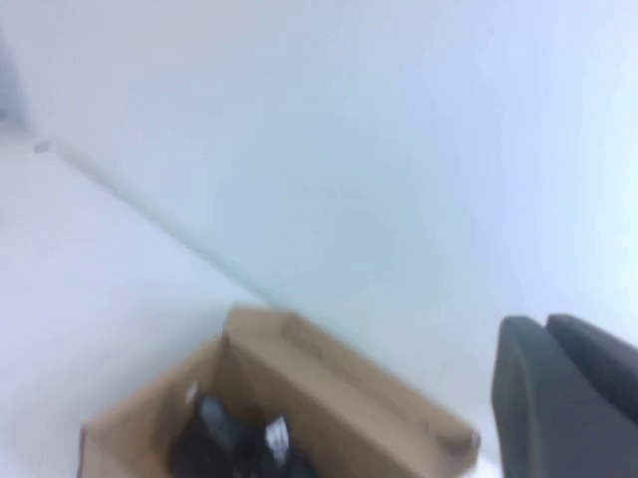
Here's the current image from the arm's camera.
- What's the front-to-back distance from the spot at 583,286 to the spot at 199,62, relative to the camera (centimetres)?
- 21.2 cm
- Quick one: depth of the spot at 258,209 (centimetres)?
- 95.3 cm
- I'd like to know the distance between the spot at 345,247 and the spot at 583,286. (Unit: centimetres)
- 32.4 cm
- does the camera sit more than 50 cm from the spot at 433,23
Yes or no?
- yes
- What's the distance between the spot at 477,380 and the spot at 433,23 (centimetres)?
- 47.3 cm
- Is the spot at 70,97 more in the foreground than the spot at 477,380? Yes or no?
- no
